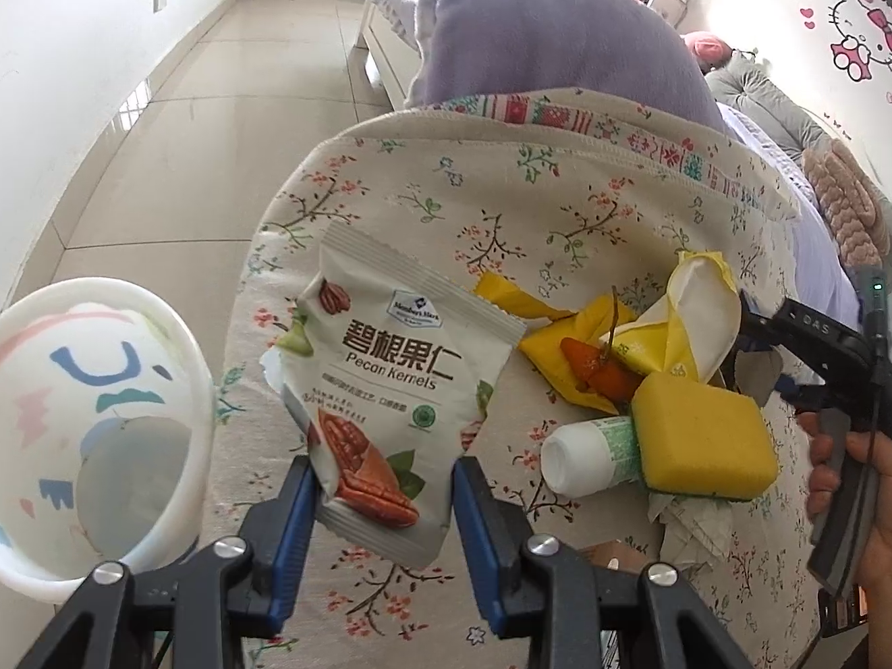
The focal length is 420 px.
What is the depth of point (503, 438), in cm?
21.0
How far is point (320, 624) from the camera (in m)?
0.15
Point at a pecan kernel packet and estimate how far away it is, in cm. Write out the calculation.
Pixel: (388, 364)
Edge pixels: (320, 520), (436, 273)
Size in pixels = √((436 - 320)² + (520 - 273)²) = 273 px
Real size ≈ 8.1 cm
Distance = focal length · real size / size in pixels = 420 · 8.1 / 273 = 12.5 cm
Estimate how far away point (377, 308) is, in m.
0.12
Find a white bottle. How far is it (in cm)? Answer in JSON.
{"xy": [587, 456], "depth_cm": 18.2}
